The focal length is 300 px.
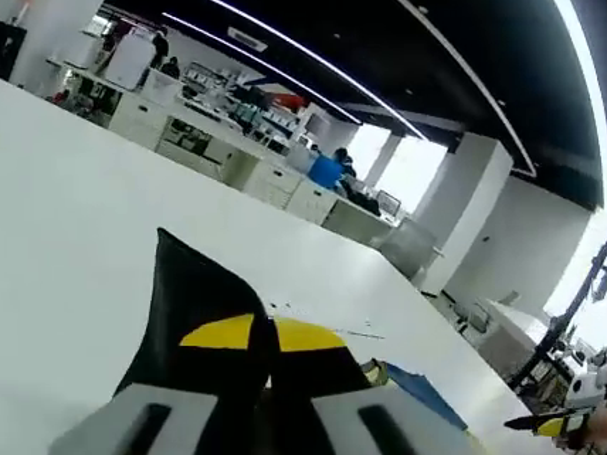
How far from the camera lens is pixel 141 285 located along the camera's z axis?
32.2 centimetres

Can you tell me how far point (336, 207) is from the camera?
305.8 cm

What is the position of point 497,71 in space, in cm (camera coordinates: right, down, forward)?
(219.5, -156.3, 242.6)

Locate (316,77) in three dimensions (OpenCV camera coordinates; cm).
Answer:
(34.2, -298.0, 546.5)

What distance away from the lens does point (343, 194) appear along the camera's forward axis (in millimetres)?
2844

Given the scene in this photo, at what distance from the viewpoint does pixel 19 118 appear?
42.4 cm

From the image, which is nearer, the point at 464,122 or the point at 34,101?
the point at 34,101

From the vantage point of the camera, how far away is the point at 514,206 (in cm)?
421.5

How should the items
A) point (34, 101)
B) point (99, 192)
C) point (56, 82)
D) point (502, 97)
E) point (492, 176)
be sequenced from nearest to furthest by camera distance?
1. point (99, 192)
2. point (34, 101)
3. point (56, 82)
4. point (502, 97)
5. point (492, 176)

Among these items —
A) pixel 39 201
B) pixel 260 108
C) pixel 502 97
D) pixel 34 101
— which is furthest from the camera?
pixel 260 108

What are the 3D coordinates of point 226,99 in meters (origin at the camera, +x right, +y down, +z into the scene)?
(-1.395, -2.352, 5.038)

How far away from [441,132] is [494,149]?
1.486 m

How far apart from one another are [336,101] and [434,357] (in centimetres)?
585.7

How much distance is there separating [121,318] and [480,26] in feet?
10.299

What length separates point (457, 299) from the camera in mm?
4582

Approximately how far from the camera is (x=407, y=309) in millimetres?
798

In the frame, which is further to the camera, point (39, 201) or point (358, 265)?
point (358, 265)

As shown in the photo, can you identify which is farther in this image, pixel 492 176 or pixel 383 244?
pixel 492 176

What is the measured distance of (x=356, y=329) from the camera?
53.7 centimetres

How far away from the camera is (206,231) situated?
1.849ft

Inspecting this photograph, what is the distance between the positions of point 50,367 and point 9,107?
2.379 ft

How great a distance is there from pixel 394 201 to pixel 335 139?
2.022m

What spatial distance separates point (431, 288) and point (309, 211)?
112.65 inches
